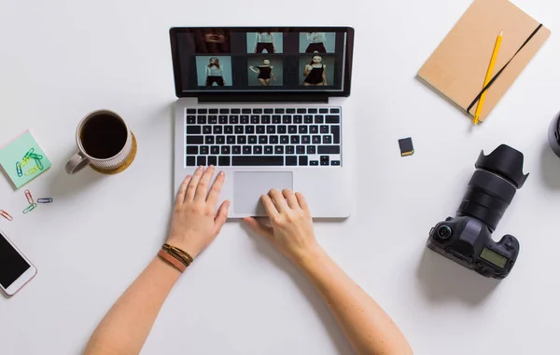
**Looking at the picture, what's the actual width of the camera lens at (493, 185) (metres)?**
approx. 0.077 metres

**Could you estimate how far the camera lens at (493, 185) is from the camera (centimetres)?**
approx. 124.2 centimetres

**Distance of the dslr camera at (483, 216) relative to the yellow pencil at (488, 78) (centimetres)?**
approx. 25.2 centimetres

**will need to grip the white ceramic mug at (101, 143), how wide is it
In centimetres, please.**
approx. 10.1 centimetres

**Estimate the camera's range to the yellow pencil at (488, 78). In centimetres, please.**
approx. 131.7 centimetres

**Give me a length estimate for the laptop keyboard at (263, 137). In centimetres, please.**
approx. 26.6 centimetres

